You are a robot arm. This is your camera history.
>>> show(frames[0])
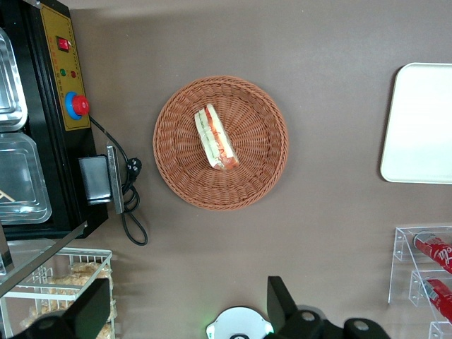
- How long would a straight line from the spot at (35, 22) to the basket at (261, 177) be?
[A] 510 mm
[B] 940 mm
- A
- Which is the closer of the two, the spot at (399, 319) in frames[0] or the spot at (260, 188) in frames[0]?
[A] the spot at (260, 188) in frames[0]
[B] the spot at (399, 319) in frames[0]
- A
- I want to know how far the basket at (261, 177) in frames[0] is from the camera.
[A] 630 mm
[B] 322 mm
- A
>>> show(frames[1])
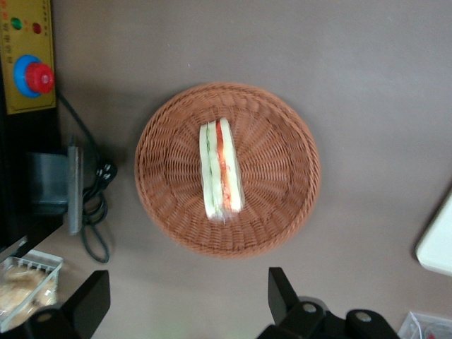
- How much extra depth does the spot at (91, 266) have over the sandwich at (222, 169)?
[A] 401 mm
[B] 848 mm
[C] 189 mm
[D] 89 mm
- C
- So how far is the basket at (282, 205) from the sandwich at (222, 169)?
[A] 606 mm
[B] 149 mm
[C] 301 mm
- B
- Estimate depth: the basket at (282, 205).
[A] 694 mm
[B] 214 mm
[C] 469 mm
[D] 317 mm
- C
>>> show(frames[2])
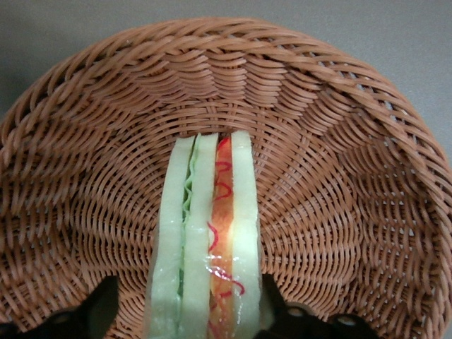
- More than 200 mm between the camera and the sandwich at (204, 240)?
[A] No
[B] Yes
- A
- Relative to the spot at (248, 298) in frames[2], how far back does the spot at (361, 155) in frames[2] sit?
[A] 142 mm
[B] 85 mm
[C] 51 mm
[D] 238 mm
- C
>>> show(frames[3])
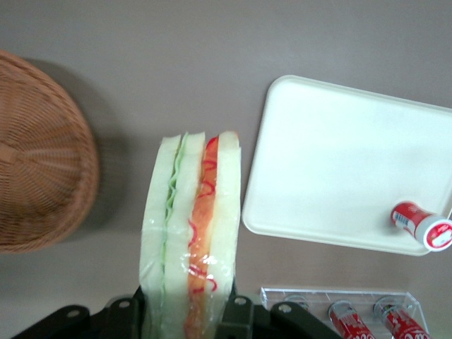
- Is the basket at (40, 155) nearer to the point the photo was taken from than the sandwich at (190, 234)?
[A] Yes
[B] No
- B
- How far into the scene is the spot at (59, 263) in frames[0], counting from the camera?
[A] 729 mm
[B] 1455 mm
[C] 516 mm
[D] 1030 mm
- A
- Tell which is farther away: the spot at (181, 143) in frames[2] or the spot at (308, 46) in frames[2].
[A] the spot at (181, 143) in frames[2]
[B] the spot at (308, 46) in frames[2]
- A
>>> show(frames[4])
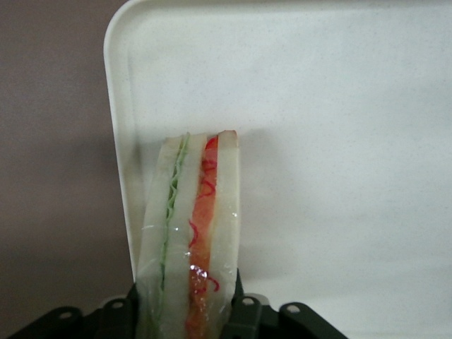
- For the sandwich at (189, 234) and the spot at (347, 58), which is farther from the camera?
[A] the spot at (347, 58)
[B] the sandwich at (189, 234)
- A
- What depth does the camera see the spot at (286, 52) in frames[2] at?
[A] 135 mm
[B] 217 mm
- A
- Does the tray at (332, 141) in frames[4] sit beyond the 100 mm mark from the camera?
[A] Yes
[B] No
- A
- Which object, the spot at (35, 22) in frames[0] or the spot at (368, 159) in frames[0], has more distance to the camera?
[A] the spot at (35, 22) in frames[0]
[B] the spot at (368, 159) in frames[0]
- B
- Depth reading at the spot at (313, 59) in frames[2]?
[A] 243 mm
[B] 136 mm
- B
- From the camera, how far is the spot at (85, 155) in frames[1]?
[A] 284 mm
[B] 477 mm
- B
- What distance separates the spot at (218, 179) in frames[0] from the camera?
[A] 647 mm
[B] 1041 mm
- A
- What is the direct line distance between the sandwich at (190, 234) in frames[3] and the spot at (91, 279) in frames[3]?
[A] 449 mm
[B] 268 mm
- A
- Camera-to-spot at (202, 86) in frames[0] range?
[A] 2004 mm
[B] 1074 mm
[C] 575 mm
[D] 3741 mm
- C
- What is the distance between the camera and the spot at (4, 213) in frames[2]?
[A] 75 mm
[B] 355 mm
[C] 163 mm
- C
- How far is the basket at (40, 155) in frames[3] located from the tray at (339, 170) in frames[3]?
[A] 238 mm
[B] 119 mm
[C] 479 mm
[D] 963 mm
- C
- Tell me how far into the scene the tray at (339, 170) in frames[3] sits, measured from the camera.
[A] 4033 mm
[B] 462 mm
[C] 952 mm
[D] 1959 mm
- B
